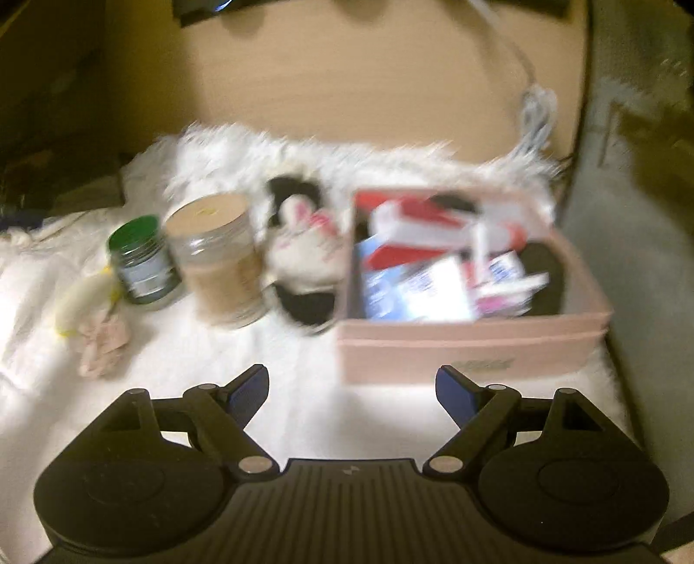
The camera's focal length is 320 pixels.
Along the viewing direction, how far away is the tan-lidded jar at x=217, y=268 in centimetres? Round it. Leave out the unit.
23
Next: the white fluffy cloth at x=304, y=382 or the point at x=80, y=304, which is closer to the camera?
white fluffy cloth
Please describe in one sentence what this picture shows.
The picture shows a black two-jawed gripper in front of a white cloth-covered surface that holds a pink box of assorted items, a plush toy, two jars and a few small objects.
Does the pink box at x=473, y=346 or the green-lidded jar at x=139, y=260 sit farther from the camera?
green-lidded jar
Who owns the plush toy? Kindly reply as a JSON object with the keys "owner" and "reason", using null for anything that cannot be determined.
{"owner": null, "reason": "The photo does not show who owns the plush toy."}
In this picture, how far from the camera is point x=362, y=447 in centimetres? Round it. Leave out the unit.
21
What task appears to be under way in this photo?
The open gripper appears to be approaching the items on the surface, though the exact task is unclear.
